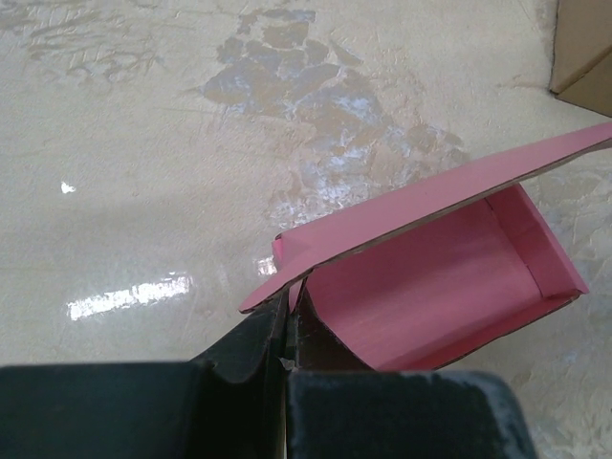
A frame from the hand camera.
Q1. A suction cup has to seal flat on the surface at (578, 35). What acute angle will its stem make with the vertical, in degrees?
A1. around 85 degrees

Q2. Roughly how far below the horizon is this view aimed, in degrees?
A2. around 75 degrees

